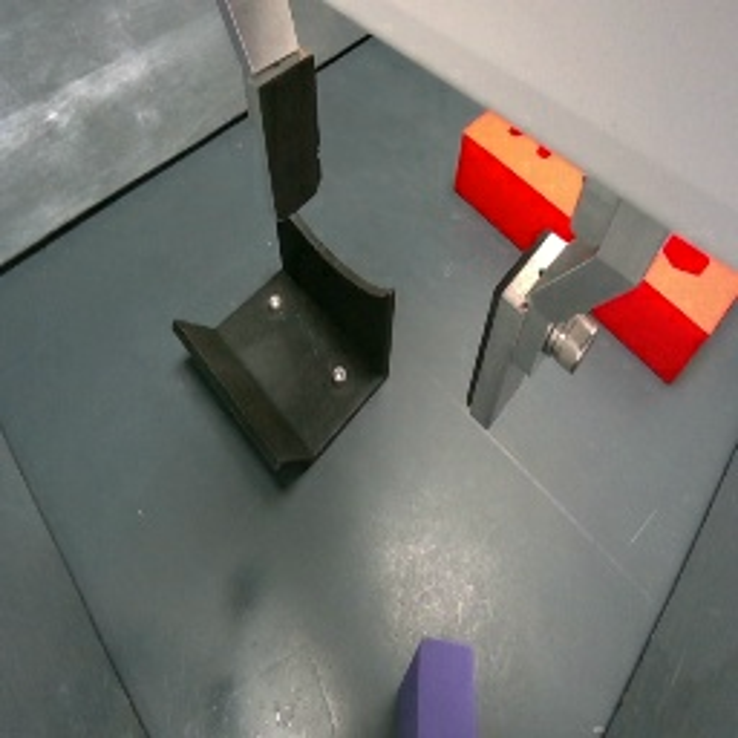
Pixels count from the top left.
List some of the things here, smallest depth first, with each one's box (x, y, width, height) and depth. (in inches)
purple block: [398, 640, 81, 98]; 6.5 in
black metal bracket: [173, 216, 222, 254]; 13.6 in
red block: [455, 112, 283, 271]; 15.0 in

